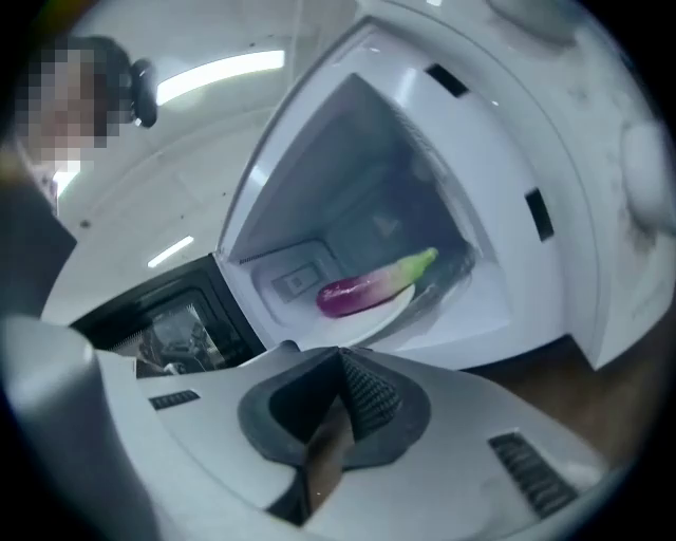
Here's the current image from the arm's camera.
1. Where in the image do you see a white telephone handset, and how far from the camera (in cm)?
No white telephone handset in view, so I can't say.
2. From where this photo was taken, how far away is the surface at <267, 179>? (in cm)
I'd say 12.0 cm.
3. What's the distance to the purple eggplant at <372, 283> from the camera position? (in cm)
Its depth is about 16.3 cm.
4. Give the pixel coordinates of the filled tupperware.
I don't see any filled tupperware in this image.
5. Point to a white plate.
<365, 320>
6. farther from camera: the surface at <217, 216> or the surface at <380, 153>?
The surface at <217, 216>.
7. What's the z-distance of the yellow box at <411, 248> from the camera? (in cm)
This image doesn't seem to have a yellow box in it.
